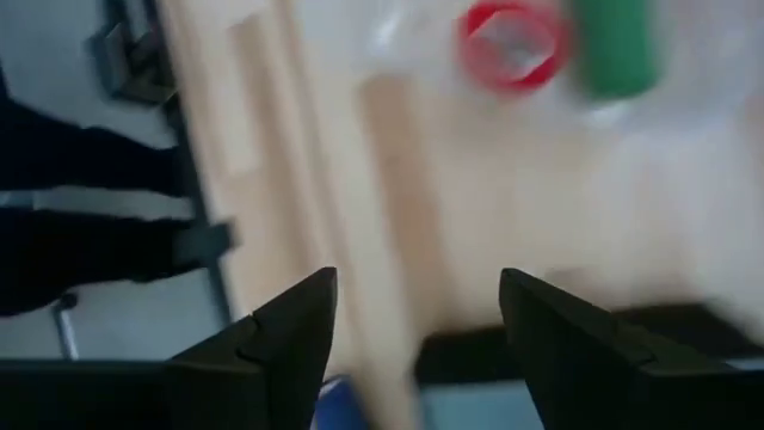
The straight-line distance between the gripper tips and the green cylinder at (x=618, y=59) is 17.0 cm.
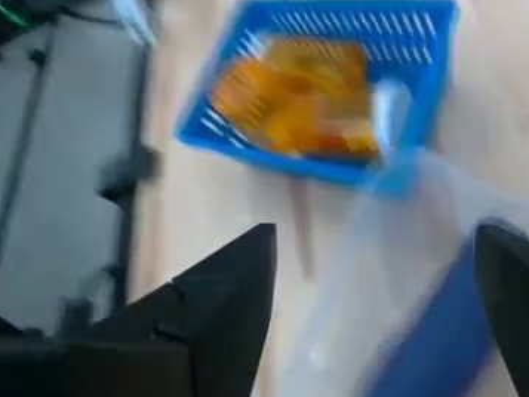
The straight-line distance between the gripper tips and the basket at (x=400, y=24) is 20.4 cm.
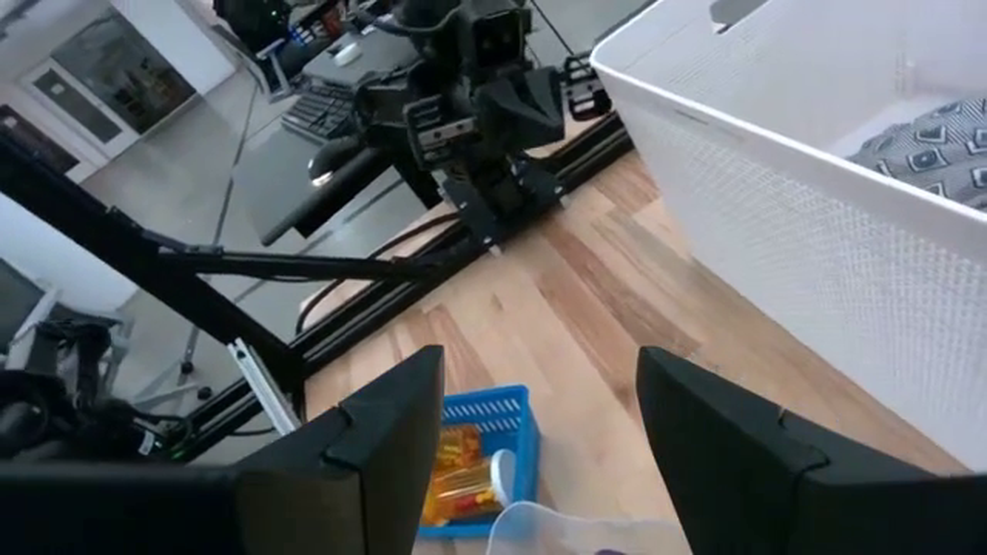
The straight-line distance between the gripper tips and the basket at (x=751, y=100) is 41.5 cm.
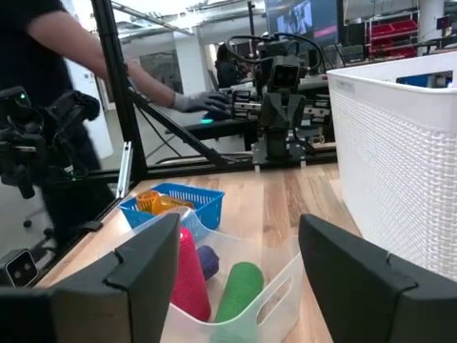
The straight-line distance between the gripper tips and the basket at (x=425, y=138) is 16.4 cm.
